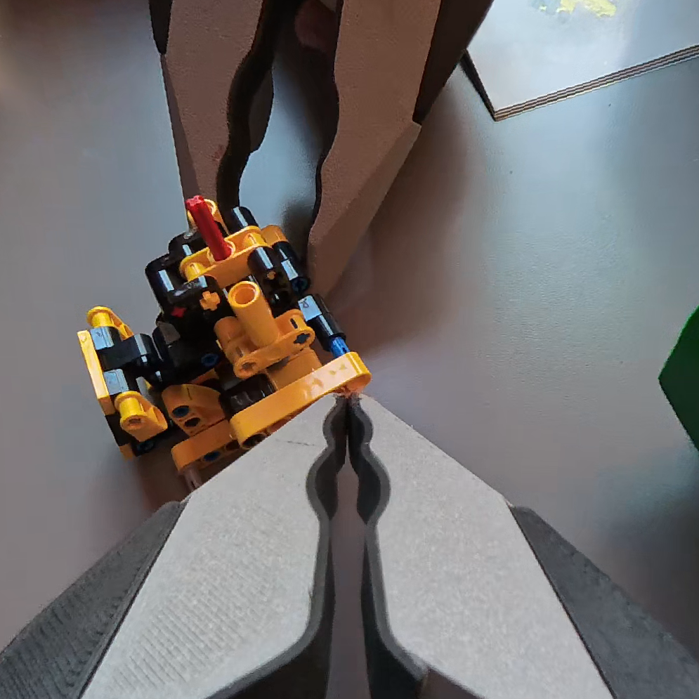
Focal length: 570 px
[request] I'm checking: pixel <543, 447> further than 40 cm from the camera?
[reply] Nope.
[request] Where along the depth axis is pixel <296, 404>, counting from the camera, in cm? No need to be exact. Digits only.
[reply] 15
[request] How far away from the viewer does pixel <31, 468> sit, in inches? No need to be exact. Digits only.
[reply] 7
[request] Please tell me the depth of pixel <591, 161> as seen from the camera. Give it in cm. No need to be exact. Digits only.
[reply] 22
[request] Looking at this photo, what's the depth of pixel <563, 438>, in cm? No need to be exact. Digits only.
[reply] 16
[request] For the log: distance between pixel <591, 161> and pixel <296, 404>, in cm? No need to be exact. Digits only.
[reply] 14
